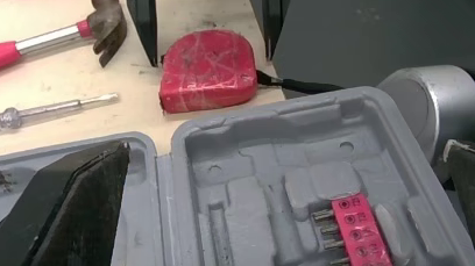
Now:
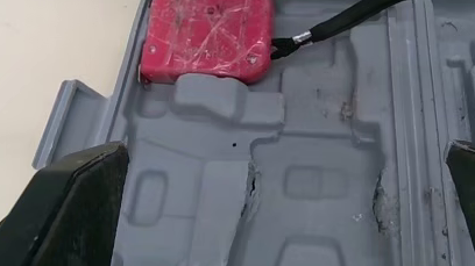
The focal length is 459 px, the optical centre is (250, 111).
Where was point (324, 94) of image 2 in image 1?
hidden
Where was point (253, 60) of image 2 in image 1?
hidden
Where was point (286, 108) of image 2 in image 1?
out of view
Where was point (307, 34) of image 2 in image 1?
hidden
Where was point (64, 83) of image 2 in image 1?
out of view
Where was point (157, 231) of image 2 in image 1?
out of view
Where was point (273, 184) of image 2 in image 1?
out of view
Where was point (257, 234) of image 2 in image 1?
out of view
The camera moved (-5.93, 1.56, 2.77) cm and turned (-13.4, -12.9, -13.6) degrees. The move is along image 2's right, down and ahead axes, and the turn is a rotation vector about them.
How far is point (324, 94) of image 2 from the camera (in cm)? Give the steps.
In image 1: hidden, so can't triangulate
Depth ≈ 20.0 cm
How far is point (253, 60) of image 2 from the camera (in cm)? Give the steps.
In image 1: hidden, so can't triangulate
Depth ≈ 19.9 cm
